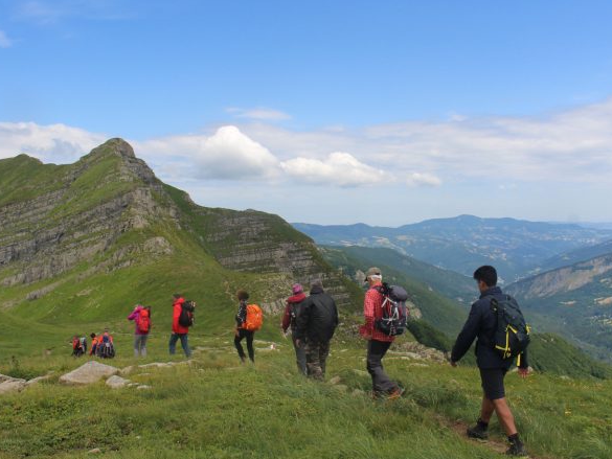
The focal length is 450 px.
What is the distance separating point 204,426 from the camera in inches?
386

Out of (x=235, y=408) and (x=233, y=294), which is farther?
(x=233, y=294)

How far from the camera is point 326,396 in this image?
37.7ft

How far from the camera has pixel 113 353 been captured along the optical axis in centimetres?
2741

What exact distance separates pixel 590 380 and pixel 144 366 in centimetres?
1918

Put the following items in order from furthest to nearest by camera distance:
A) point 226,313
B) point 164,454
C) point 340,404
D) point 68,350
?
1. point 226,313
2. point 68,350
3. point 340,404
4. point 164,454

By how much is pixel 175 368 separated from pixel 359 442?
11.0m

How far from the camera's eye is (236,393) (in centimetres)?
1202

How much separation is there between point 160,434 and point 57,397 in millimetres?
4278

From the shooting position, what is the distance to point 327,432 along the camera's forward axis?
919 cm

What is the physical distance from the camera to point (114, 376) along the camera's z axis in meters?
15.4

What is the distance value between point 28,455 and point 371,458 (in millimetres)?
7209

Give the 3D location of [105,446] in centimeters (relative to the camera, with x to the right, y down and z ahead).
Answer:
(-425, 463, 954)

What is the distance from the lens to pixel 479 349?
962 cm

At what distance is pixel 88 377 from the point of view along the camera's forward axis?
625 inches

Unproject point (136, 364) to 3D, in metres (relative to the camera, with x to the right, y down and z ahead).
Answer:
(-7.89, 6.34, 21.05)

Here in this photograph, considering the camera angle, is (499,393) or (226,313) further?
(226,313)

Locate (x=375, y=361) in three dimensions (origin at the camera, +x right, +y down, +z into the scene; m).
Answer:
(1.82, 3.50, 11.90)

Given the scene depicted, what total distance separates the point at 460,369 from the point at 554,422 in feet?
32.7

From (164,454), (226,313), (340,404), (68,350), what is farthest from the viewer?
(226,313)

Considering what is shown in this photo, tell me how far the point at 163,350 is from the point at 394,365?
754 inches

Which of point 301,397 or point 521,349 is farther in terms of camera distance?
point 301,397

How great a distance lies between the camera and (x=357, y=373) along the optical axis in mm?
14642
